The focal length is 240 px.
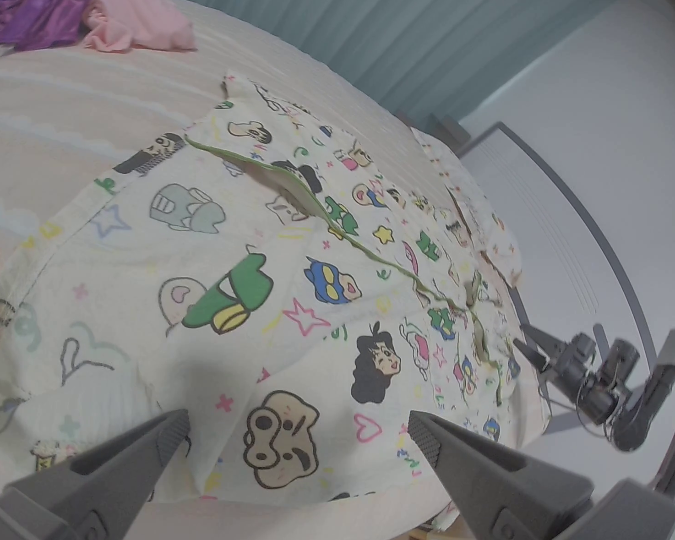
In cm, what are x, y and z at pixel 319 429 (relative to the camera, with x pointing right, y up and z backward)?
(-0.7, -8.3, -10.7)

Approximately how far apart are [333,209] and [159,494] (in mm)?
240

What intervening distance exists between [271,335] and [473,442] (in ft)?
0.322

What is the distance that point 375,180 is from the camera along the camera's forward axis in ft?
1.036

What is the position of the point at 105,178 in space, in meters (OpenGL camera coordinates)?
(-0.133, 0.060, -0.096)

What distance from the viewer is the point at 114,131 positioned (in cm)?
11.4

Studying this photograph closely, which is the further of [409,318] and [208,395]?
[409,318]

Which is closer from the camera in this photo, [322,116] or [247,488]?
[247,488]

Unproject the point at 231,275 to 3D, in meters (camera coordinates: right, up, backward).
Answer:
(-0.056, -0.002, -0.117)

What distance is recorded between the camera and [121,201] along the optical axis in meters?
0.099

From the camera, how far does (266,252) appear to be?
0.142 metres

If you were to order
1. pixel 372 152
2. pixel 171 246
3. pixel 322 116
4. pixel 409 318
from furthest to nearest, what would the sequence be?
1. pixel 372 152
2. pixel 322 116
3. pixel 409 318
4. pixel 171 246

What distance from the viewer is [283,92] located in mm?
348

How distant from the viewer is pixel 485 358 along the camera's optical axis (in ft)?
1.027

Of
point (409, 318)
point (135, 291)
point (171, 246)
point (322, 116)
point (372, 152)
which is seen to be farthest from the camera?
point (372, 152)

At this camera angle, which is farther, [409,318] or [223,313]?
[409,318]

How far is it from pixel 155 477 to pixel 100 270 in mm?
93

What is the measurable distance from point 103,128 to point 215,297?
163 millimetres

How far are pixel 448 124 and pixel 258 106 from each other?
5.550 feet

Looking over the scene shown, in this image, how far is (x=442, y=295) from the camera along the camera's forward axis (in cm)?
29.6

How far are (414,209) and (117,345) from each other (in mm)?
399

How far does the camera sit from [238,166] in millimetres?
178

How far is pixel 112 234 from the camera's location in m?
0.088
